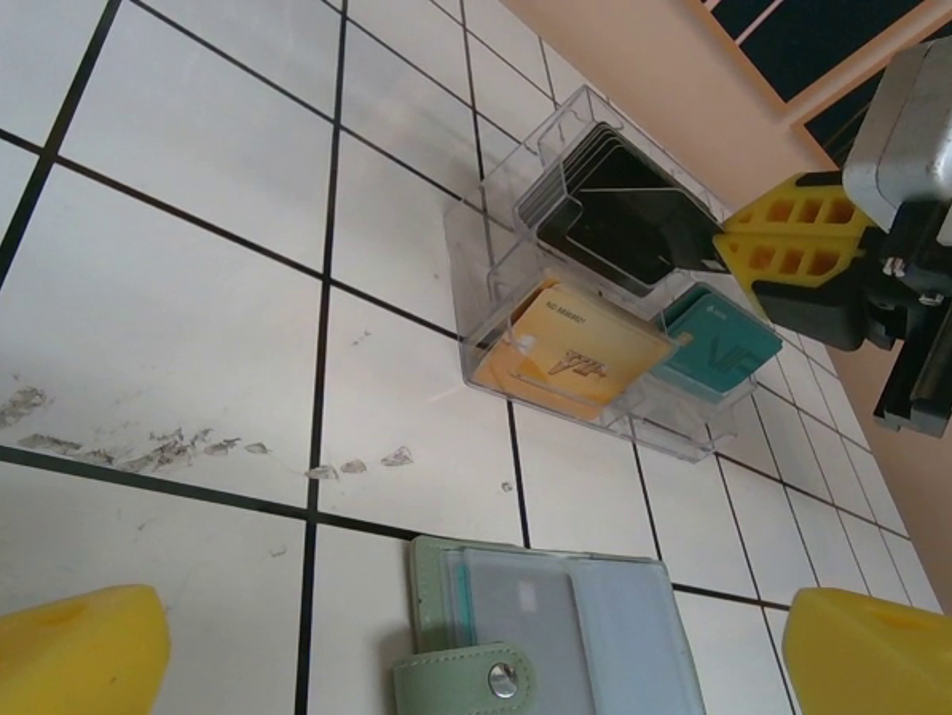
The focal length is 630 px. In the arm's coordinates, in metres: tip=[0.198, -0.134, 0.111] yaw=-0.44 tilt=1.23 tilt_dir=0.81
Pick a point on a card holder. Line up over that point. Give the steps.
Card holder: at (550, 661)
Where the gripper would land: (197, 709)
Error right in the picture ≈ 0.123 m
Error up in the picture ≈ 0.029 m
Picture right, in the arm's axes = (cos(yaw), sin(yaw)) = (cos(-0.44), sin(-0.44)) = (0.905, -0.426)
Picture up, in the arm's axes = (-sin(yaw), cos(yaw)) = (0.426, 0.905)
Move = error right * picture right + error up * picture up = 0.123 * (0.905, -0.426) + 0.029 * (0.426, 0.905) = (0.124, -0.026) m
Target = tip + move = (0.198, -0.134) + (0.124, -0.026) = (0.322, -0.160) m
Distance to move = sqrt(0.124^2 + (-0.026)^2) = 0.127 m
Lined up to begin with (within 0.02 m)? 0.127 >= 0.02, so no
